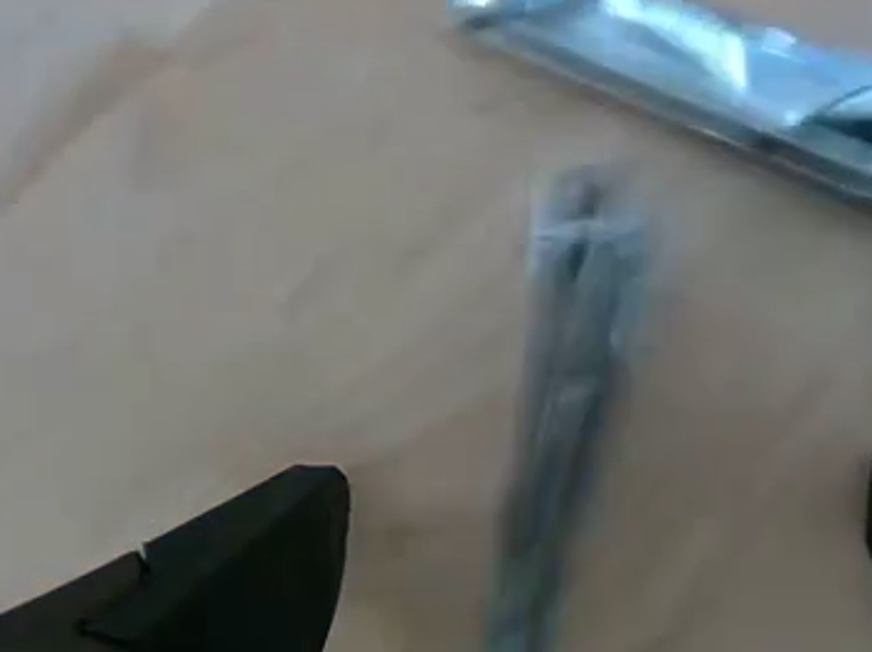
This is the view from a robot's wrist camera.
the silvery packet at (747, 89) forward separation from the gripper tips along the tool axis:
12 mm.
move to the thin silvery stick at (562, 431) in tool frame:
6 mm left; 6 mm up; 2 mm forward.
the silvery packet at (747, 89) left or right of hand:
Right.
